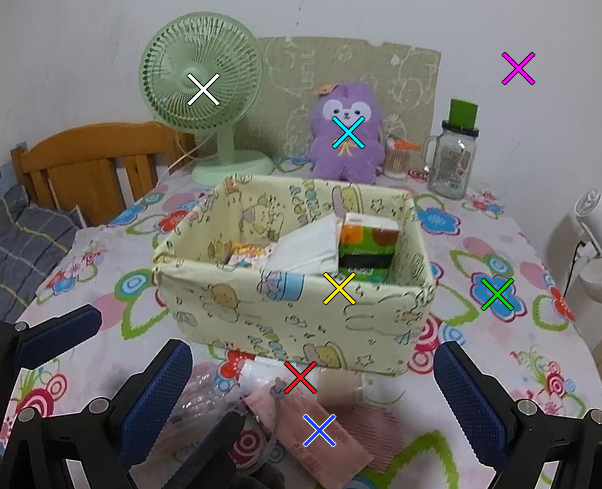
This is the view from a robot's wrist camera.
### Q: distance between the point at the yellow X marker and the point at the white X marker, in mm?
My estimate is 395 mm.

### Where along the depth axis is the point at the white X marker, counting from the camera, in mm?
The point at the white X marker sits about 401 mm away.

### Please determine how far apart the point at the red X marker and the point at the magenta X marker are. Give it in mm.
It comes to 725 mm.

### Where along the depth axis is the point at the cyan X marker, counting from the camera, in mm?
I'd say 507 mm.

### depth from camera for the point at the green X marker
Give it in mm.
The depth is 294 mm.

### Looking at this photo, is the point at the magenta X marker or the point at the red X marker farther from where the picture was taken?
The point at the magenta X marker is further.

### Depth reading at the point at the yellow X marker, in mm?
Approximately 172 mm.

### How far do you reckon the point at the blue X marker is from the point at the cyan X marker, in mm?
~476 mm

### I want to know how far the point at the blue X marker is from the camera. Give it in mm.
Depth: 170 mm.

